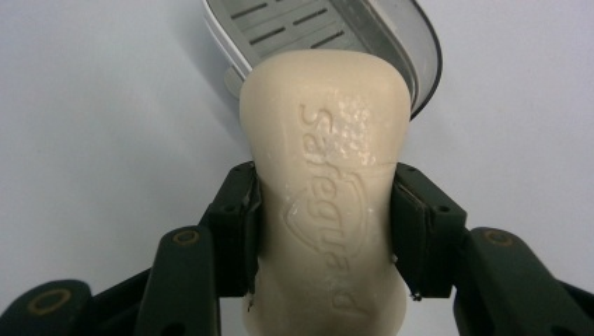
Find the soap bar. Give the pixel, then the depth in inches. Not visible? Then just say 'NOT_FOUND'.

[325, 203], 3.2 inches

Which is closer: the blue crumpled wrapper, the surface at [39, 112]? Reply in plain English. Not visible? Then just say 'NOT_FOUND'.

NOT_FOUND

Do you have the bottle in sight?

no

